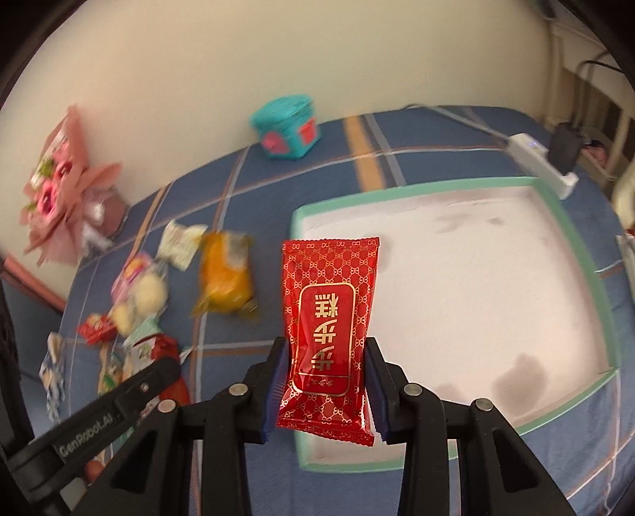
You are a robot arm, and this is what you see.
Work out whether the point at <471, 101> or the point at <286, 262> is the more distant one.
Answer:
the point at <471, 101>
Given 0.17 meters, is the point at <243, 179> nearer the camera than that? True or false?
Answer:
false
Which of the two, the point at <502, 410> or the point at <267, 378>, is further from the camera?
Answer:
the point at <502, 410>
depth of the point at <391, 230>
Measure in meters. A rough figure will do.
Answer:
0.24 meters
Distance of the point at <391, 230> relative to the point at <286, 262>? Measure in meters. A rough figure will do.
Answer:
0.13 meters
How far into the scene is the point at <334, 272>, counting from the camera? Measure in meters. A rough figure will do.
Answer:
0.14 meters
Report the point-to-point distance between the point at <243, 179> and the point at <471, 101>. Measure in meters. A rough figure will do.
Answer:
0.47 meters
